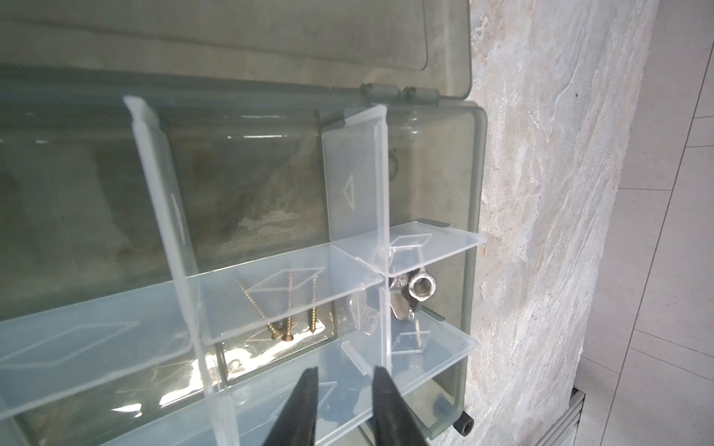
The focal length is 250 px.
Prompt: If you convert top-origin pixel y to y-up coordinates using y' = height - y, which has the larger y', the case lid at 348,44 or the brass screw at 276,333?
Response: the case lid

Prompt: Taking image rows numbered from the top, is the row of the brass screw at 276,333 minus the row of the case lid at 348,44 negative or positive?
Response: positive

